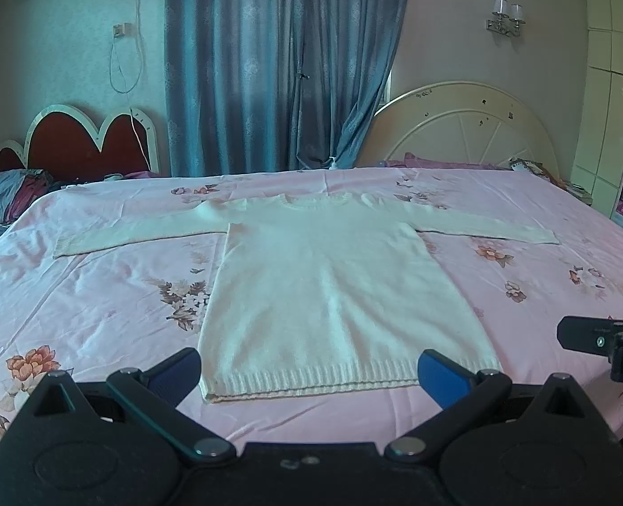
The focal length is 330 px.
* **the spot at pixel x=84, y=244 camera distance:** 0.584m.
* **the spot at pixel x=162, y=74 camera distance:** 1.685m.
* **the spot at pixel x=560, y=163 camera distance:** 2.288m.
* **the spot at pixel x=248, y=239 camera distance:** 0.611m.
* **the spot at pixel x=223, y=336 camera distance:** 0.387m.
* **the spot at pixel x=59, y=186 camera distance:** 1.510m.
